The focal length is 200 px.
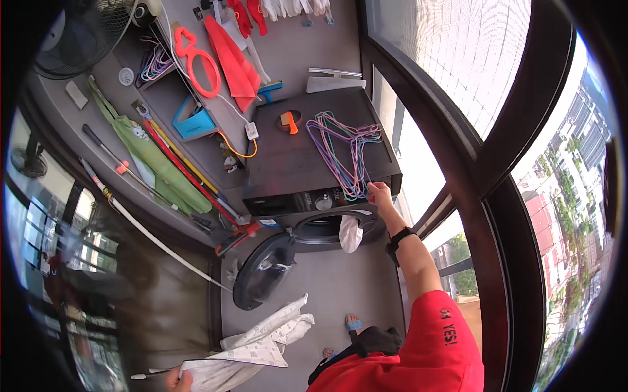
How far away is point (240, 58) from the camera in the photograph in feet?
2.20

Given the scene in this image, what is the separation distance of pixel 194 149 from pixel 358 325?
55.70 inches

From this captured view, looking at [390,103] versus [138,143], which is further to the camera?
[390,103]

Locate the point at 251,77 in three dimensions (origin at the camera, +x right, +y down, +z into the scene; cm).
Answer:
(-27.2, -48.5, 75.7)

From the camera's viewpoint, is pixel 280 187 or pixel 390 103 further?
pixel 390 103

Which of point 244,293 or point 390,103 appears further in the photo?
point 390,103

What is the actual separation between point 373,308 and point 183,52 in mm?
1771

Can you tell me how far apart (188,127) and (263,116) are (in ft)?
1.30

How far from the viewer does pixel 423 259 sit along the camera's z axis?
1.160 feet

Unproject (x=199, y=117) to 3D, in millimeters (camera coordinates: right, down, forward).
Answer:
(-420, -261, 623)

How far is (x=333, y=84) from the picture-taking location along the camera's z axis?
0.96 m

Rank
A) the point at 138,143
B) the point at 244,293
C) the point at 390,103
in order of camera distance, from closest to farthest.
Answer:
1. the point at 138,143
2. the point at 244,293
3. the point at 390,103

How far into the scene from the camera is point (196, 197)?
0.89m

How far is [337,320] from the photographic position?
1.18 m

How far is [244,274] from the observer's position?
0.75 metres

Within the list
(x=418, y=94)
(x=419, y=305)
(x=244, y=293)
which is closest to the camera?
(x=419, y=305)

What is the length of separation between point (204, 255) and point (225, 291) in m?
0.34

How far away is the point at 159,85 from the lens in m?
0.51

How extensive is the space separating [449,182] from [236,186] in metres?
1.09

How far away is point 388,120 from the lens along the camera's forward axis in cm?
117.3

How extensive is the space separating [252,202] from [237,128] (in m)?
0.37

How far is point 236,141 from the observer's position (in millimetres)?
821

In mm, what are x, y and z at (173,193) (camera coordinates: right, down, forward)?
(-734, 31, 872)
